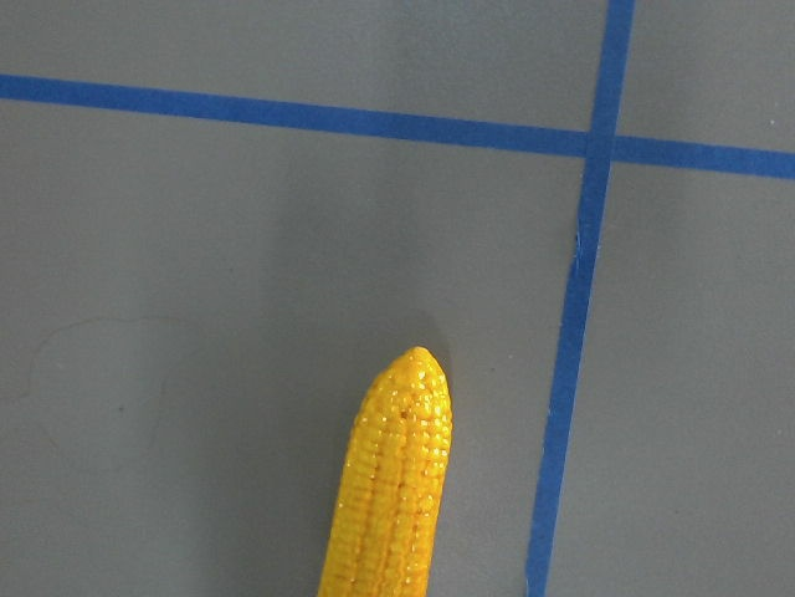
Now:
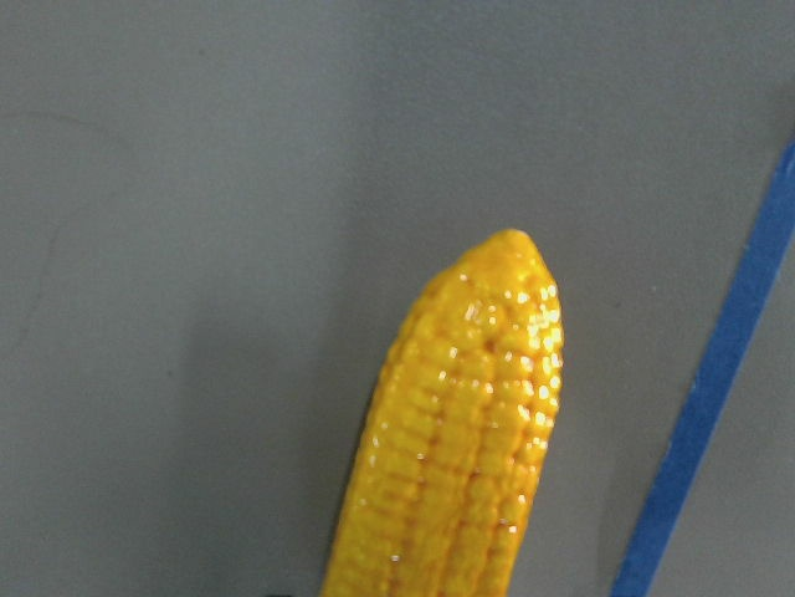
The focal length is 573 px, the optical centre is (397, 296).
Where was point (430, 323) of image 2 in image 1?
[373, 404]
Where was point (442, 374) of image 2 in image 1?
[380, 432]
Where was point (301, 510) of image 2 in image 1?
[327, 522]
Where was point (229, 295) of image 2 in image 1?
[265, 399]
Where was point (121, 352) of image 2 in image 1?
[209, 442]
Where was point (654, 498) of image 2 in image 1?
[541, 484]
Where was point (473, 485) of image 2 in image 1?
[401, 490]
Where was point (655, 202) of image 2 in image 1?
[500, 307]
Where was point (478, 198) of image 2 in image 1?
[398, 322]
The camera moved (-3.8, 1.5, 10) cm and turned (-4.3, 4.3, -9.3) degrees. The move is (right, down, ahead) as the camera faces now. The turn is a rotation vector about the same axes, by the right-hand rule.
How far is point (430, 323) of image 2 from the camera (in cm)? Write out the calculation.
Same point in image 1: (373, 404)
Lens distortion: small
Without the rotation = (373, 404) rotated by (4.3, -4.3, 9.3) degrees = (317, 352)
Disparity in x = 317 - 430 = -113 px
Pixels from centre = 317 - 397 = -80 px
Depth = (focal length * move right - pixels from centre * move ahead) / disparity = (573 * (-3.8) - (-80) * 10) / (-113) = (-2177.4 - (-800)) / (-113) = -1377.4 / (-113) = 12.2 cm
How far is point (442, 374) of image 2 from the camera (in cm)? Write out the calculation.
Same point in image 1: (380, 432)
Lens distortion: small
Without the rotation = (380, 432) rotated by (4.3, -4.3, 9.3) degrees = (319, 380)
Disparity in x = 319 - 442 = -123 px
Pixels from centre = 319 - 397 = -78 px
Depth = (focal length * move right - pixels from centre * move ahead) / disparity = (573 * (-3.8) - (-78) * 10) / (-123) = (-2177.4 - (-780)) / (-123) = -1397.4 / (-123) = 11.4 cm
